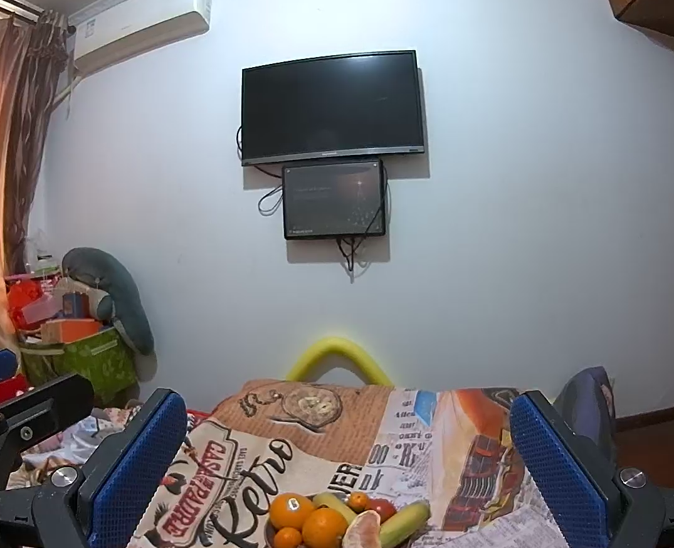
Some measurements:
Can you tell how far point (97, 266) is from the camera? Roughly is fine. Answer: 60 inches
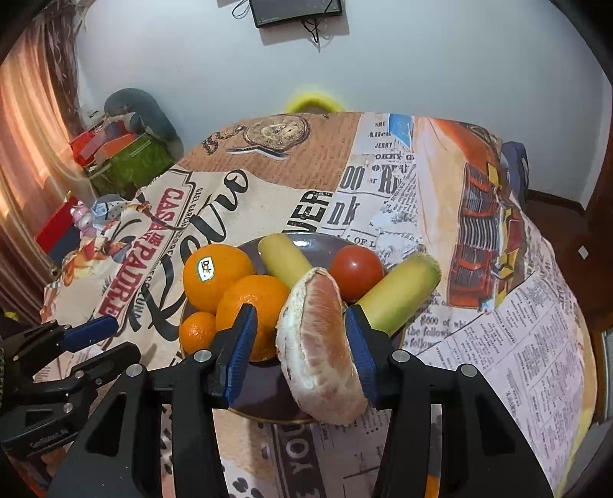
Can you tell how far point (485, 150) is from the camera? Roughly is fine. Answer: 11 inches
